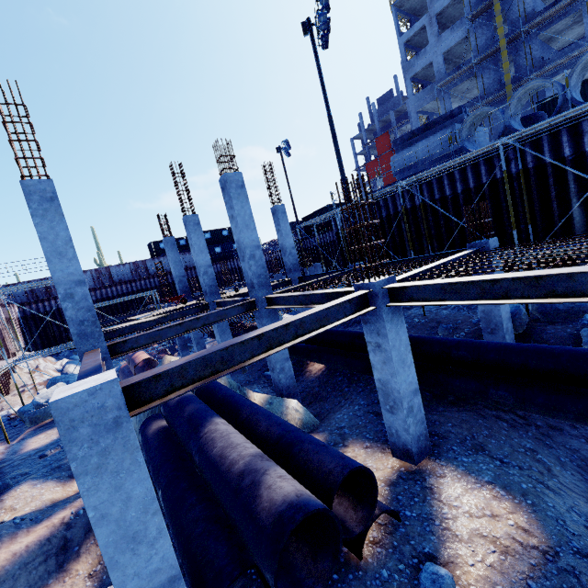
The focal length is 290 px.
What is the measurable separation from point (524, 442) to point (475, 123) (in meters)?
12.7

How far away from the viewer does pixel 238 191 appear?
9.56 meters

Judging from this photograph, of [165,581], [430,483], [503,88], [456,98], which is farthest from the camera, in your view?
[456,98]

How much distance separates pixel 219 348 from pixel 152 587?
2.70 m

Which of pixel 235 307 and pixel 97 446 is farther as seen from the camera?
pixel 235 307

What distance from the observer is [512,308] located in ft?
32.5

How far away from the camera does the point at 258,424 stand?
242 inches

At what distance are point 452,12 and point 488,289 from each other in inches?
1778

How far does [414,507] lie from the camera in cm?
501

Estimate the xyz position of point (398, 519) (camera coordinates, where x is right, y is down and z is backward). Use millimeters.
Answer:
(1693, 3662, -4773)

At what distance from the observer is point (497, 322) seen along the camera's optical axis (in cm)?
875

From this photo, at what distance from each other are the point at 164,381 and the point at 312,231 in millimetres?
31396

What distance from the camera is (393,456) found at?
21.3 feet

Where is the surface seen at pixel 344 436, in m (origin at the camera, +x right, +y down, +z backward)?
(1.36, 3.88, -7.98)

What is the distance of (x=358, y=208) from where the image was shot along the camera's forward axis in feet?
18.3

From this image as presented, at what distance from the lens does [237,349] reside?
429 cm

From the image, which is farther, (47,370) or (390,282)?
(47,370)

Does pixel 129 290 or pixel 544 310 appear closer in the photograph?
pixel 544 310

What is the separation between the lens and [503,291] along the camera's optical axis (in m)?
4.18

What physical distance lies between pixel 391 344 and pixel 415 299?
3.37ft

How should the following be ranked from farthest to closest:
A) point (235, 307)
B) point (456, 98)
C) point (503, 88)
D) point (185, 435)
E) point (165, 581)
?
point (456, 98), point (503, 88), point (235, 307), point (185, 435), point (165, 581)

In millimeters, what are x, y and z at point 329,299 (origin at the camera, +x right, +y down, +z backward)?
(876, 125, -7285)

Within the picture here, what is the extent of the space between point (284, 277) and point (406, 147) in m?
29.9
